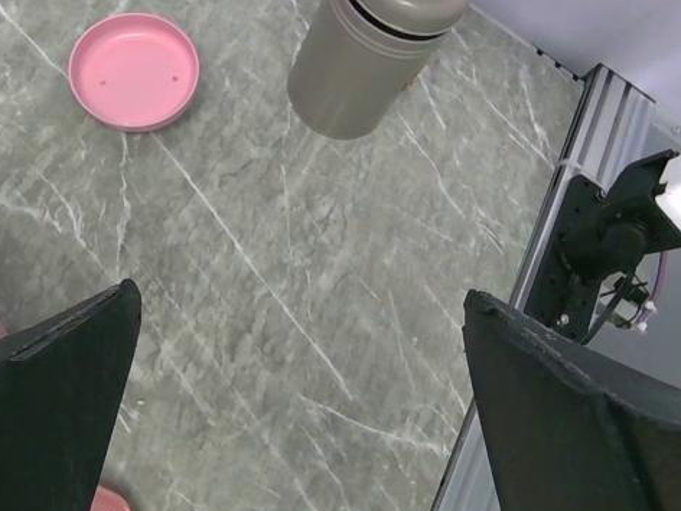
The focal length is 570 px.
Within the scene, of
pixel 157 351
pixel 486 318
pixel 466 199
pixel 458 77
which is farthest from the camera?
pixel 458 77

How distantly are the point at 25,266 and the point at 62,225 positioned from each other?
4.3 cm

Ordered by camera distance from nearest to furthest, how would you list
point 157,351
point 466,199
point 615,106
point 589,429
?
1. point 589,429
2. point 157,351
3. point 466,199
4. point 615,106

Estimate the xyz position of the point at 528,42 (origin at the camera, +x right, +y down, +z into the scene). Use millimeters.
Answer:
(251, -284, 747)

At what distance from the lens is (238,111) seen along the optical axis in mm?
542

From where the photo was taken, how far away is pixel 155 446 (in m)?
0.430

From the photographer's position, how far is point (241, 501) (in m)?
0.440

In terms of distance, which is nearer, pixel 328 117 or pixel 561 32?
pixel 328 117

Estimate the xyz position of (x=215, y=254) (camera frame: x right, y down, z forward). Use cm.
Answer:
(-10.9, -0.1, 49.2)

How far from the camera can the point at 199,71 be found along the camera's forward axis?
54.1cm

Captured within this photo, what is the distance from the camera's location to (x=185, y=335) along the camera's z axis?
1.516ft

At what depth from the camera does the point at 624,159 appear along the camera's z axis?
703 mm

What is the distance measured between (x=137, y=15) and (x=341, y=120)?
20.9 centimetres

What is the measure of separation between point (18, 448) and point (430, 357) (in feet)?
1.526

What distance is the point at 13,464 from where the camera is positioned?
91mm

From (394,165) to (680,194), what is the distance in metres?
0.256

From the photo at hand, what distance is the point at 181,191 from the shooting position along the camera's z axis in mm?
498

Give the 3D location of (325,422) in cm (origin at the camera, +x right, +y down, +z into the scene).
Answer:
(-1.3, 14.0, 48.0)

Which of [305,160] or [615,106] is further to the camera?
[615,106]

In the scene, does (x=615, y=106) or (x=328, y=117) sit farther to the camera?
(x=615, y=106)

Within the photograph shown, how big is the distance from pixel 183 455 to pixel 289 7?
0.459 meters

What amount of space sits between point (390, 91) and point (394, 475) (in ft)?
1.095

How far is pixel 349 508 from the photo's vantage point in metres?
0.466
